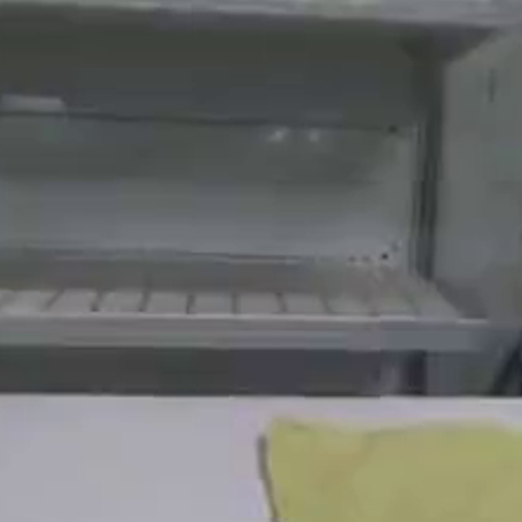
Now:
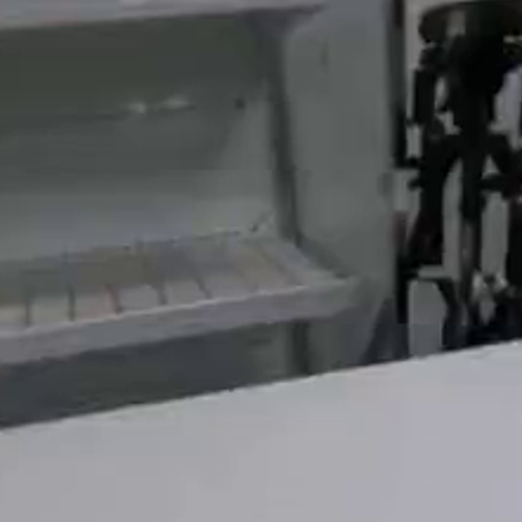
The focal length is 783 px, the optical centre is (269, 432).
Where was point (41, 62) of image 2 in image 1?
[204, 61]
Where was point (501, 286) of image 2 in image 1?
out of view
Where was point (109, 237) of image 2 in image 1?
[239, 243]
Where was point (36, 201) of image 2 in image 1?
[174, 197]
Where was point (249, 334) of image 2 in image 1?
[362, 363]
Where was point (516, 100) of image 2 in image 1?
out of view
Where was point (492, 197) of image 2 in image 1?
out of view
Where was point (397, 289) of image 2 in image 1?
out of view
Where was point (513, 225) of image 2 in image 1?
out of view
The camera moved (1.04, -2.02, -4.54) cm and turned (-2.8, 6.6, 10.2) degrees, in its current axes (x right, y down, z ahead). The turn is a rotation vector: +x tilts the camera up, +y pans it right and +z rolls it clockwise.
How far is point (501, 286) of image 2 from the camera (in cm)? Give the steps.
Same point in image 1: out of view, so can't triangulate
Depth ≈ 112.1 cm
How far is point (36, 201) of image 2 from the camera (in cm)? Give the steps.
Same point in image 1: (174, 197)
Lens distortion: small
With the camera's turn undone = (174, 197) rotated by (2.8, -6.6, -10.2) degrees = (33, 178)
Parallax in y = 178 − 201 = -23 px
Pixels from centre = 178 − 432 = -254 px
Depth = (focal length × move down − pixels from centre × move ahead) / parallax = (783 × (-2.02) − (-254) × (-4.54)) / (-23) = (-1581.66 − 1153.16) / (-23) = -2734.82 / (-23) = 118.9 cm
